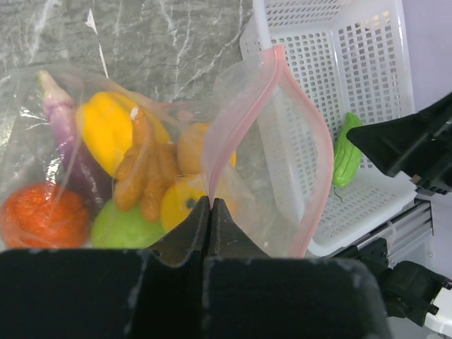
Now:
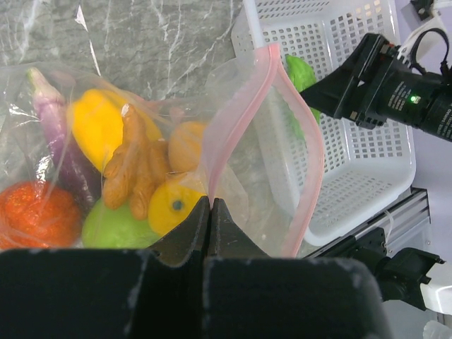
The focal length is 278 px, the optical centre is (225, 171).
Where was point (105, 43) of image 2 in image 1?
[114, 47]
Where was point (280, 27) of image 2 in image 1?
[288, 35]
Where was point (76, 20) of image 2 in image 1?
[86, 23]
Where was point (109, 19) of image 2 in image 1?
[119, 23]
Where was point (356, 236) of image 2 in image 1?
[358, 246]
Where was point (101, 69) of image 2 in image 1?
[109, 72]
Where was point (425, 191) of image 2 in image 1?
[429, 202]
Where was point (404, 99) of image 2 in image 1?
moved
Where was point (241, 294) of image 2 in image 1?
on the gripper
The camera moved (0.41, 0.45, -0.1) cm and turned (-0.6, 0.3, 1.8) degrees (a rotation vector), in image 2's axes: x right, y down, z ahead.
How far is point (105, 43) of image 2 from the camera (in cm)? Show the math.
In image 1: (114, 47)
Lens distortion: small
With the camera's turn undone = (114, 47) rotated by (0.6, -0.3, -1.8) degrees = (108, 47)
Parallax in y = 47 - 43 = 4 px, too small to triangulate
Depth: about 32.1 cm
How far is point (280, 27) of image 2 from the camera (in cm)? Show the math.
In image 1: (288, 35)
Lens distortion: small
With the camera's turn undone = (288, 35) rotated by (0.6, -0.3, -1.8) degrees = (282, 30)
Parallax in y = 30 - 27 = 3 px, too small to triangulate
Depth: about 42.9 cm
